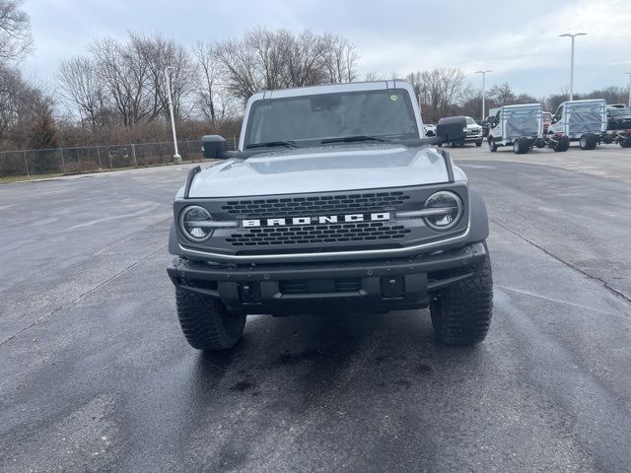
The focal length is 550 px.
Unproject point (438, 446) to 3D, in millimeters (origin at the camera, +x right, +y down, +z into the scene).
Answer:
(658, 1128, 2973)

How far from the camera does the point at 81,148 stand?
40.4m

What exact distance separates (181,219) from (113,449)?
1447 millimetres

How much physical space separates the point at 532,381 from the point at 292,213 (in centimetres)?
195

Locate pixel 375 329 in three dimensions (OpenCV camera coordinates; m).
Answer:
(0.51, 0.80, 4.78)

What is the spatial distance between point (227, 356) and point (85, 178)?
31640 mm

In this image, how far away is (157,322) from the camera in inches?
211

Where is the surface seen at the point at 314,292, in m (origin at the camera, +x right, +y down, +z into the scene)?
(-0.01, 0.34, 3.44)

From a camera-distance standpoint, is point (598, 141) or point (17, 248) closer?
point (17, 248)

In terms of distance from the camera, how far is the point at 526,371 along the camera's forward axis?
3.84m

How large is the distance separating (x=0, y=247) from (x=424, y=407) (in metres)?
9.43

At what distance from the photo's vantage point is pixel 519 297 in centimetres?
553

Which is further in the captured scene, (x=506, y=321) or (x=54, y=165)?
(x=54, y=165)

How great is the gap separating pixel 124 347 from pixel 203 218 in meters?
1.78

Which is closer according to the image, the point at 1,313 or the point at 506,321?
the point at 506,321

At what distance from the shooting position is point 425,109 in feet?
225

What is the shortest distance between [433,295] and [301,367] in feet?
3.81

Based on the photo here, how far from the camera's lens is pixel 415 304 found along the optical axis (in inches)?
142

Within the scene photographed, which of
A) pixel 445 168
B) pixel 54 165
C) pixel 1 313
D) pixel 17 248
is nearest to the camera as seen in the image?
pixel 445 168

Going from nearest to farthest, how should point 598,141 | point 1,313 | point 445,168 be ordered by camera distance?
1. point 445,168
2. point 1,313
3. point 598,141

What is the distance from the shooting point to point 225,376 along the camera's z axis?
4023mm

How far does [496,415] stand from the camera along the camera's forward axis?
129 inches

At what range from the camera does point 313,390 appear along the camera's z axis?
371 centimetres
